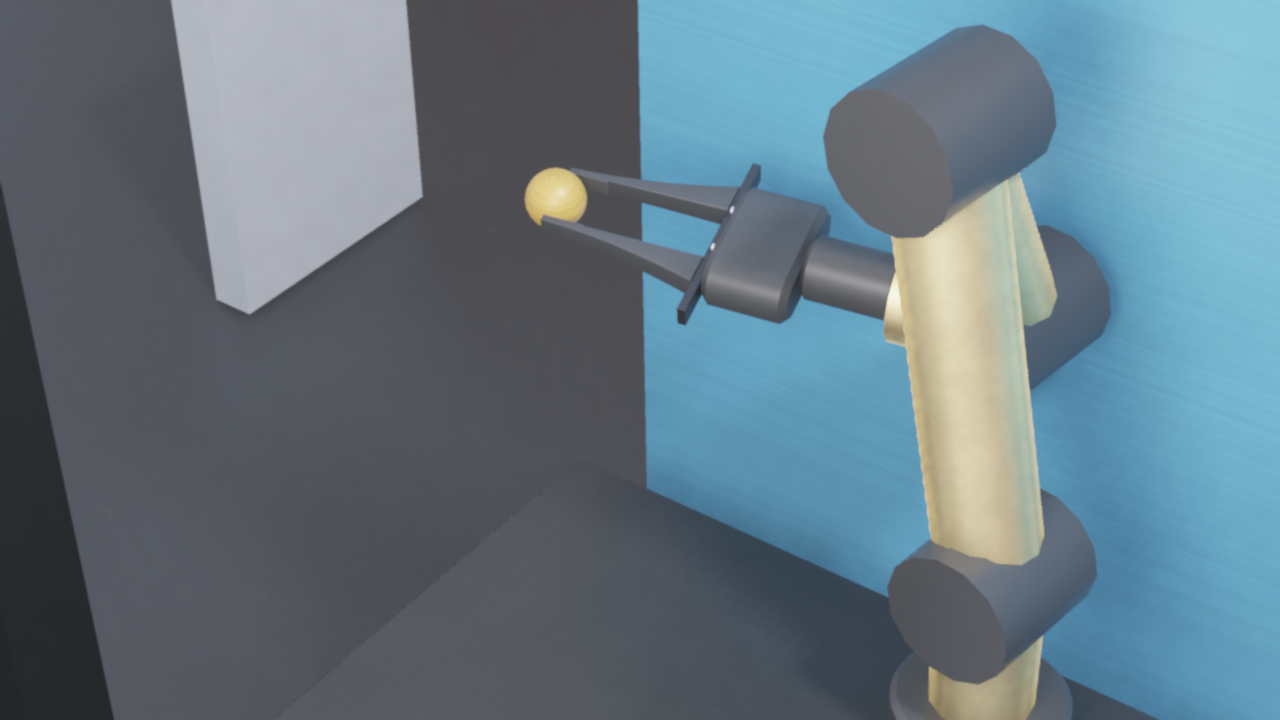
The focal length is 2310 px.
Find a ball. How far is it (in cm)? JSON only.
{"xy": [556, 195], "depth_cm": 147.8}
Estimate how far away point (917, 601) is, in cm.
135.3
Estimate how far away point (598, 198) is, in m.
3.560
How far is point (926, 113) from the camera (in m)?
1.177
